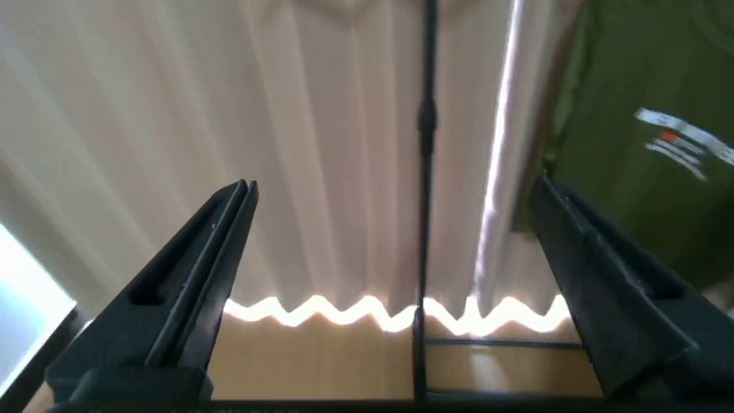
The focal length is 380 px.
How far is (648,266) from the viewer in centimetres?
10.7

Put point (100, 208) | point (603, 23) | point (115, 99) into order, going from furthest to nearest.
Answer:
point (100, 208) → point (115, 99) → point (603, 23)

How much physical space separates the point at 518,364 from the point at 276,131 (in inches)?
37.12

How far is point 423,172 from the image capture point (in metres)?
0.66

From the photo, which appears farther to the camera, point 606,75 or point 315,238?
point 315,238

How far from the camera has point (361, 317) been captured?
1.26 m

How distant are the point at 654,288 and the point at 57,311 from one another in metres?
1.73

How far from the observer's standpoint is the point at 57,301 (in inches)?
51.84

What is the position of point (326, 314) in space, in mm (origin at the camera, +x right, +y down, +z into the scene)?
(-117, 375, 1280)

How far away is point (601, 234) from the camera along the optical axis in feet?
0.40

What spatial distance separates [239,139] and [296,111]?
162 millimetres

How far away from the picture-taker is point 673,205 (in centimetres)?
61.6

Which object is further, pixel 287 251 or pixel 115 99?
pixel 287 251

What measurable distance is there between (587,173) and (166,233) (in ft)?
3.48

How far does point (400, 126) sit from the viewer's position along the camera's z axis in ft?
2.61

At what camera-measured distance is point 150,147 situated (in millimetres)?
875

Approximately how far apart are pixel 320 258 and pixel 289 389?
40.2 cm

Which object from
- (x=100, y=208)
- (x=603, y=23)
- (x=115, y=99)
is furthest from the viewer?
(x=100, y=208)

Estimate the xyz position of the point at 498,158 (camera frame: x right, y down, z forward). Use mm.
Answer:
(299, -100, 816)

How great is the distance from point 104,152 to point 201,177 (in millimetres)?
225

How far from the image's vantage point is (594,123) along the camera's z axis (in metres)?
0.68

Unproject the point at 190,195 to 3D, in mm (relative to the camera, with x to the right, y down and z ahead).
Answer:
(-436, -24, 967)

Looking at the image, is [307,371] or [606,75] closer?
[606,75]
